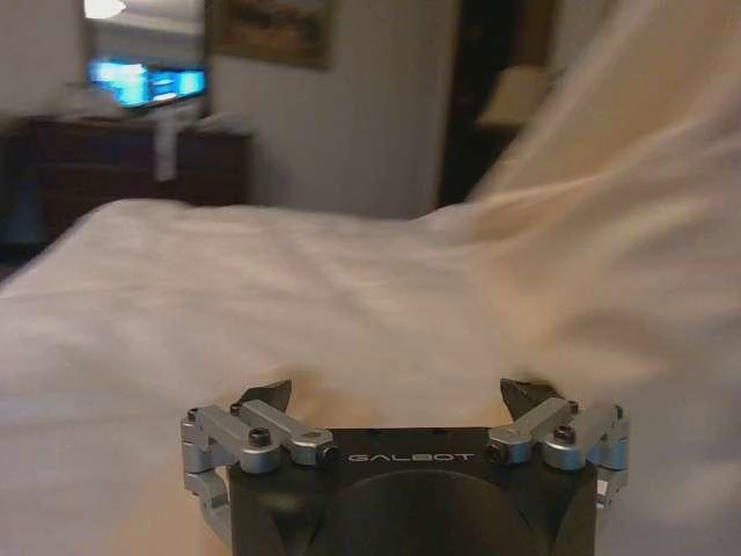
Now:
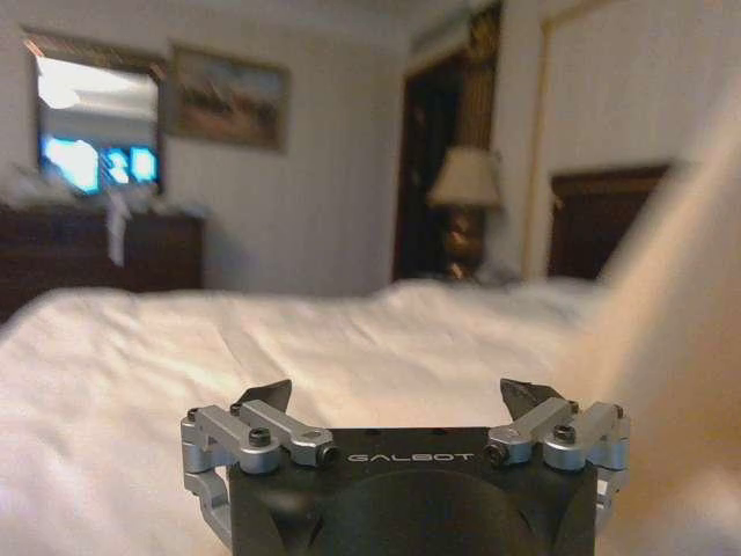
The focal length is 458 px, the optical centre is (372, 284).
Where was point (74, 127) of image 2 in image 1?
[121, 43]
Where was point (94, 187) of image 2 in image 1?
[143, 104]
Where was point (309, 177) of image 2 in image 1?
[355, 98]
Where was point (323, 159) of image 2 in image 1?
[370, 78]
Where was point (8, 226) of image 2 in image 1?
[67, 141]
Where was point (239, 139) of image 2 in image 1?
[283, 55]
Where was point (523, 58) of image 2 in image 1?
out of view
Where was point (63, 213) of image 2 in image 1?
[115, 129]
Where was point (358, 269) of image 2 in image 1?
[401, 195]
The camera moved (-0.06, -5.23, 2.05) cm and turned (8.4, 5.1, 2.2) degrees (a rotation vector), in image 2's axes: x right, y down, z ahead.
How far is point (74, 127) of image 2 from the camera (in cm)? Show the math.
Match in image 1: (121, 43)
Lens distortion: small
Without the rotation = (121, 43) rotated by (-8.4, -5.1, -2.2) degrees = (75, 123)
Shift in y = 123 - 127 = -4 px, too small to triangulate
Estimated depth ≈ 281.6 cm
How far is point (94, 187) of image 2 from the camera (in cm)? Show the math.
Match in image 1: (143, 104)
Lens distortion: small
Without the rotation = (143, 104) rotated by (-8.4, -5.1, -2.2) degrees = (96, 181)
Shift in y = 181 - 187 = -6 px, too small to triangulate
Estimated depth ≈ 262.2 cm
